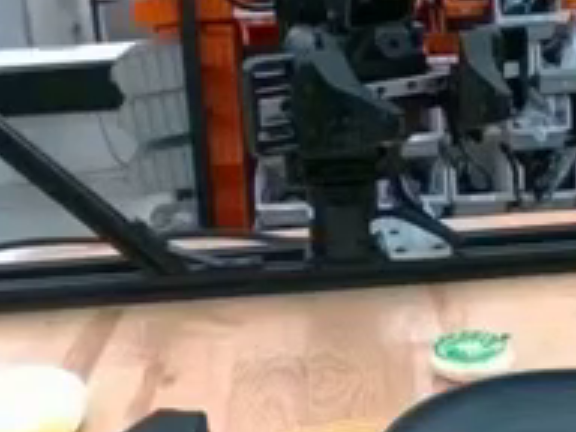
[request] Which of these is closer to the viewer: pixel <187, 100> or pixel <256, 277>?
[reply] Pixel <256, 277>.
[request] In the actual world, pixel <523, 256> is how far from pixel <187, 100>?
[reply] Around 210.7 cm.
[request] Tell me by how much pixel <67, 121> is farther from the camera than pixel <523, 256>.
[reply] 273.5 cm behind.
[request] Pixel <181, 169> further away than pixel <433, 307>? Yes or no?
[reply] yes
[request] Distance of pixel <181, 376> from the lens?
[reply] Roughly 61.7 cm from the viewpoint.
